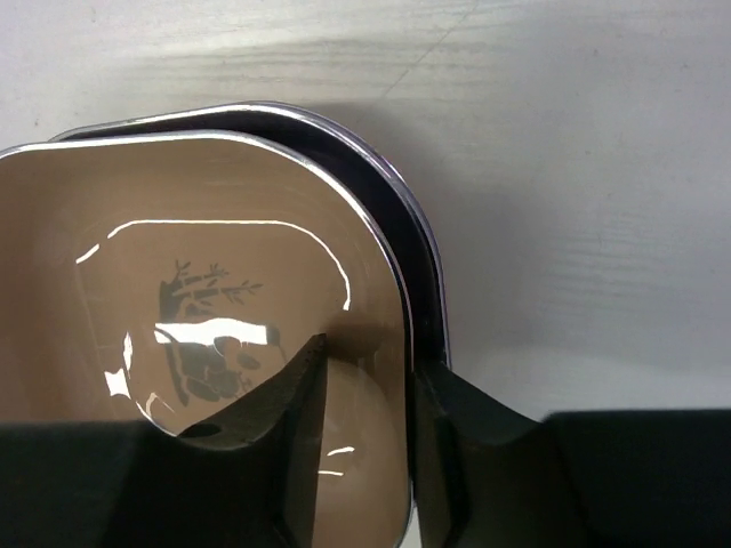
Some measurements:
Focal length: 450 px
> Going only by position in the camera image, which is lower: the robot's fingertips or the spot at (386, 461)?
the spot at (386, 461)
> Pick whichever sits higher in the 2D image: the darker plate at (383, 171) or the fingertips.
the darker plate at (383, 171)
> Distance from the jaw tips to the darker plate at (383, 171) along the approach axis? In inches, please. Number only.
1.5
